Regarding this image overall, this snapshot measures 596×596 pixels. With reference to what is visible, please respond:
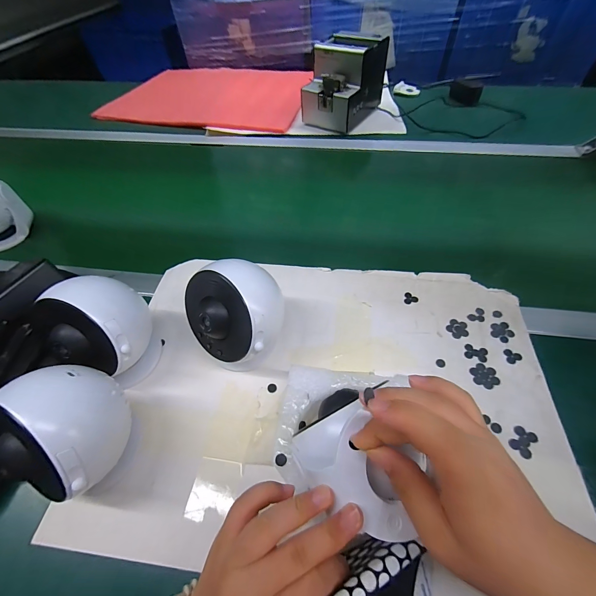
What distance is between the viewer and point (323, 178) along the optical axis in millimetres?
1254

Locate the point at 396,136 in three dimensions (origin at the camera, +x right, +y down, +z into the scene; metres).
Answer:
(0.233, -0.381, 0.713)

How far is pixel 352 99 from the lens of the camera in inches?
26.40

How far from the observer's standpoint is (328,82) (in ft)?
2.168

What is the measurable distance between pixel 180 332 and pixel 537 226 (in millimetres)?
889

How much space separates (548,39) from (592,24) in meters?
0.092

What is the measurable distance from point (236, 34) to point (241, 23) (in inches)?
1.32

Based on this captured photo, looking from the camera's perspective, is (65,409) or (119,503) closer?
(65,409)

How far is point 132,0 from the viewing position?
65.90 inches

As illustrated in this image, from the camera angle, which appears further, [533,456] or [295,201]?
[295,201]

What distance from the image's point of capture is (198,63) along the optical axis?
1003 mm

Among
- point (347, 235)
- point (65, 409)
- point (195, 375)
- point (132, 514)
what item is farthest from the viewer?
point (347, 235)

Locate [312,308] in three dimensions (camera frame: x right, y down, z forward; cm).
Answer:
(2.0, 1.4, 40.8)

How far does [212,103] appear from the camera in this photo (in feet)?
2.909

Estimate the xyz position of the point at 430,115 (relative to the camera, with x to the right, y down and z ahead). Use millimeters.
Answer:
(316, -435, 720)

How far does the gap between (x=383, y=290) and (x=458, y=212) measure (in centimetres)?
74.8

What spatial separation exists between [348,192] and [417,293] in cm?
93.9

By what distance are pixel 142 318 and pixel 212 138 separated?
1.927ft

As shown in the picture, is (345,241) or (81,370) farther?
(345,241)

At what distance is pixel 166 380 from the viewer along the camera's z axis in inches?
13.91

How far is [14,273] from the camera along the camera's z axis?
1.277 ft

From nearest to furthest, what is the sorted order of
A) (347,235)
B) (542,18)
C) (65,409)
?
(65,409)
(542,18)
(347,235)

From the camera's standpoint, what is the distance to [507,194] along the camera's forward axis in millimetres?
835
